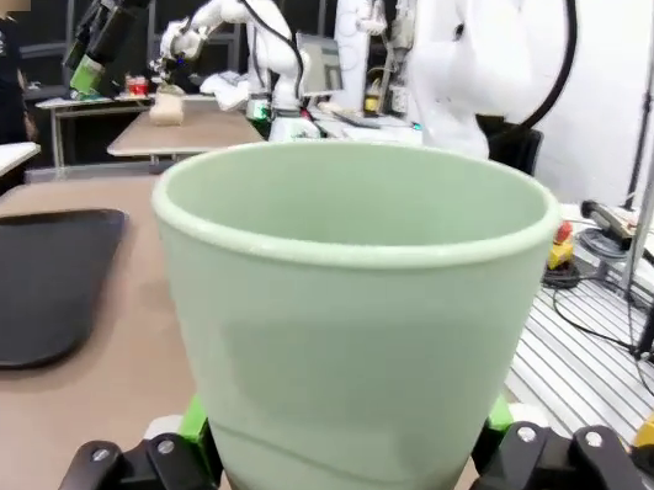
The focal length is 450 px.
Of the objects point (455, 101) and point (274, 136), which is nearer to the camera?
point (455, 101)

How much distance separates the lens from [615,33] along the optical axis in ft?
6.830

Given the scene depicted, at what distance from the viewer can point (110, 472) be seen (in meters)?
0.083

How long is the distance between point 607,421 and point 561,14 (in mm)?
3009

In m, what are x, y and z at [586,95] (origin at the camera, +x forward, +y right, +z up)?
(2.392, 1.646, 0.962)

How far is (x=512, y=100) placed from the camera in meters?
0.586

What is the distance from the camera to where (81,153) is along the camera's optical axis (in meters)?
3.960

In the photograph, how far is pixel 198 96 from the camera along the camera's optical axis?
369.0cm

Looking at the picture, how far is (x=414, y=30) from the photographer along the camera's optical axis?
4576 mm

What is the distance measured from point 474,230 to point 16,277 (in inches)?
18.38

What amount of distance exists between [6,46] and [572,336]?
2.240 m

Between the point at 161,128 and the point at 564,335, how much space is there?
1.964 meters

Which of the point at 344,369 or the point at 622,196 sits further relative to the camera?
the point at 622,196

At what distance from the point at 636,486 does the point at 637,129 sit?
270.8 cm

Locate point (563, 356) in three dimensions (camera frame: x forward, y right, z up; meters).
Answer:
(0.570, 0.342, -0.162)

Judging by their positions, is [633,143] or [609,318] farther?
[633,143]

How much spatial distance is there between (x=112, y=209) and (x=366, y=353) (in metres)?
0.575

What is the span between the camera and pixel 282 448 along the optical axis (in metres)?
0.080

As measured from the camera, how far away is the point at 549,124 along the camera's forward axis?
275.0 centimetres

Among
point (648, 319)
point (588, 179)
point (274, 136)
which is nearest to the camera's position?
point (648, 319)

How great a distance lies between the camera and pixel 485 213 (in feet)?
0.359

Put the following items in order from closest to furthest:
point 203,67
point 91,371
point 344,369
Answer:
1. point 344,369
2. point 91,371
3. point 203,67

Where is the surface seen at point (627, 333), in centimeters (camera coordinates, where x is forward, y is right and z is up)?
(61.8, 50.2, -14.7)
